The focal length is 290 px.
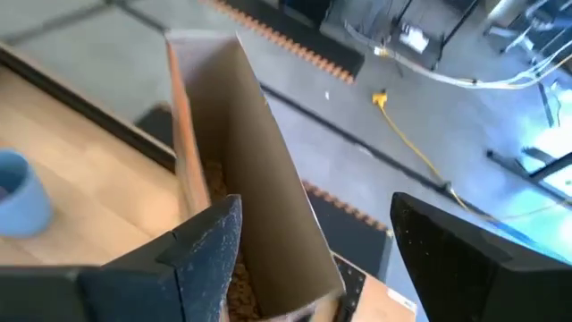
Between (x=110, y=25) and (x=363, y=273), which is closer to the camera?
(x=363, y=273)

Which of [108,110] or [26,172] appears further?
[108,110]

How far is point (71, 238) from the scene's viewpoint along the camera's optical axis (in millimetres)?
386

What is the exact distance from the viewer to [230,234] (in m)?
0.09

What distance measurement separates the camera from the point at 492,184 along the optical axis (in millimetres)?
2162

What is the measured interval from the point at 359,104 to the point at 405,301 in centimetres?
189.7

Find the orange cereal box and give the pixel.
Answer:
[241,179]

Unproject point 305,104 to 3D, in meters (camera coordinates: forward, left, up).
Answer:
(2.017, -0.138, 0.388)

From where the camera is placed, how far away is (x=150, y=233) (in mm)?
419

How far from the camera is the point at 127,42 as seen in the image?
1819mm

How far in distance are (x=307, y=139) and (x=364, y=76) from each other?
993 millimetres

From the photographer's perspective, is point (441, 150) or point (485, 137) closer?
point (441, 150)

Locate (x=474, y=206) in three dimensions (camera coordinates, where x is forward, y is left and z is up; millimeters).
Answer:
(1963, -1290, -315)

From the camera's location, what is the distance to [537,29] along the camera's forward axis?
3546 mm

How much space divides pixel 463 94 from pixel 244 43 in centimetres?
214.9

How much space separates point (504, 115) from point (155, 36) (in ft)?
10.36

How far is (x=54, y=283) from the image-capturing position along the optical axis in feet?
0.11

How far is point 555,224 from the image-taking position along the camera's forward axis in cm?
212.8
